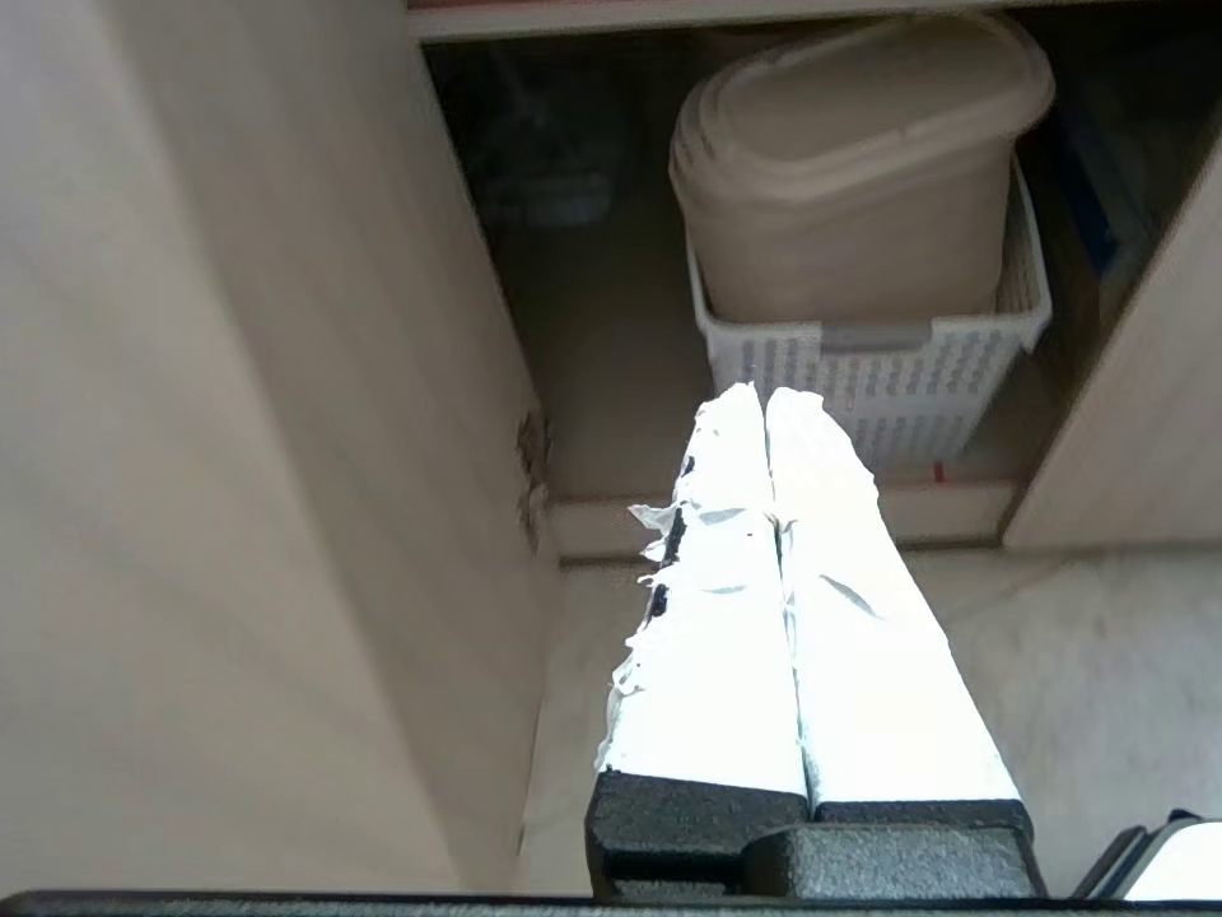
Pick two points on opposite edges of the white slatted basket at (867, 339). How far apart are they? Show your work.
True size ≈ 25.1 cm
Edges: (714, 375), (1049, 297)
Size in pixels = √((1049 - 714)² + (375 - 297)²) = 344 px
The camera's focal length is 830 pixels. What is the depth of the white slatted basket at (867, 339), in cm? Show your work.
Distance = focal length × true size / size in pixels = 830 × 25.1 / 344 = 60.6 cm
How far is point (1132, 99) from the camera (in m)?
0.69
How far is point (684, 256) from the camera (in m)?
0.93
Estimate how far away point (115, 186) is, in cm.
24.5
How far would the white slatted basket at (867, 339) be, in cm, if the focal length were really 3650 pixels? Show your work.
Distance = focal length × true size / size in pixels = 3650 × 25.1 / 344 = 266.3 cm
